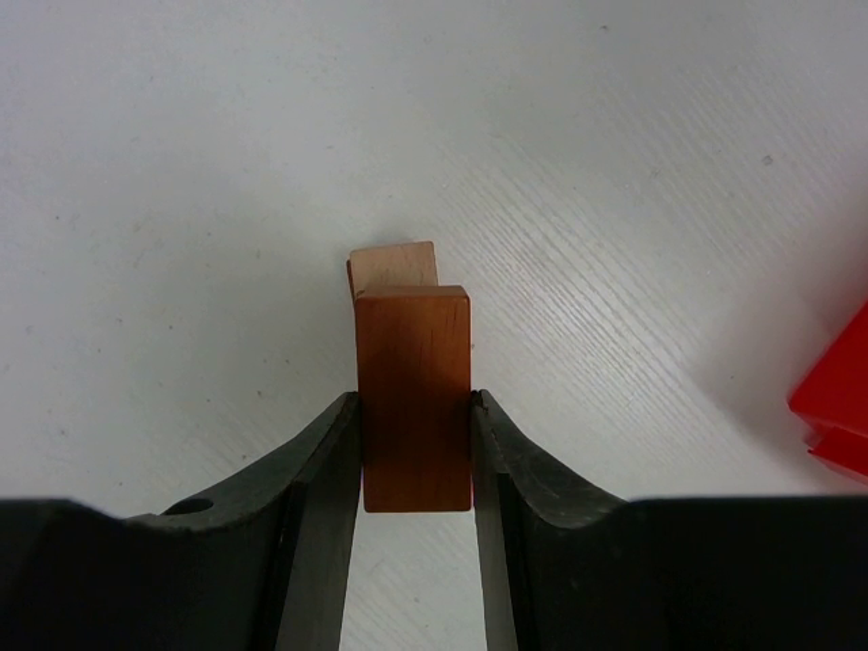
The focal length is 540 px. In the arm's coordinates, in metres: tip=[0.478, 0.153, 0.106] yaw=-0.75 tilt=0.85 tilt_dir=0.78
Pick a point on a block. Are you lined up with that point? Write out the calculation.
Block: at (402, 263)
Where the gripper would land if lowered straight down: (417, 398)
Gap right in the picture ≈ -0.005 m
Gap up in the picture ≈ 0.042 m
Picture right, in the arm's axes = (cos(yaw), sin(yaw)) = (cos(-0.75), sin(-0.75)) = (0.732, -0.682)
Picture up, in the arm's axes = (-sin(yaw), cos(yaw)) = (0.682, 0.732)
Move = gap right × picture right + gap up × picture up = -0.005 × (0.732, -0.682) + 0.042 × (0.682, 0.732) = (0.025, 0.034) m
Target = tip + move = (0.478, 0.153) + (0.025, 0.034) = (0.503, 0.187) m
Length of the move = √(0.025² + 0.034²) = 0.042 m
Lined up (within 0.02 m)? 0.042 ≥ 0.02, so no
